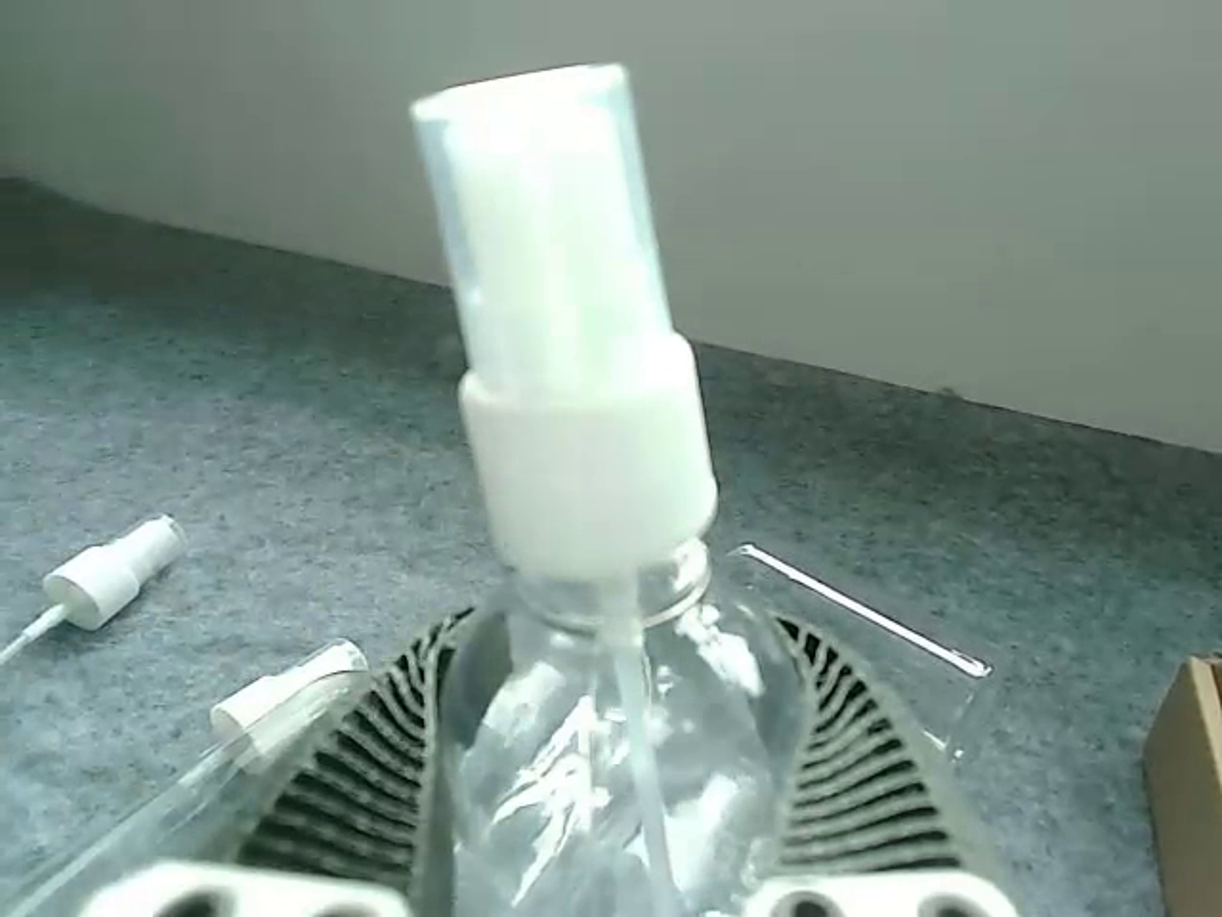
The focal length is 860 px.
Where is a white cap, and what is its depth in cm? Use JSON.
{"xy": [104, 577], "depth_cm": 28.8}
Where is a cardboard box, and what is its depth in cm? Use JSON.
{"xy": [1186, 736], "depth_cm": 23.4}
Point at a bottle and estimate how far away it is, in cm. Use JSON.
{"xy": [621, 702], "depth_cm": 8.5}
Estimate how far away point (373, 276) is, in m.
0.55
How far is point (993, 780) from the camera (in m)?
0.26
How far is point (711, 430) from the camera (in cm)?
41.4
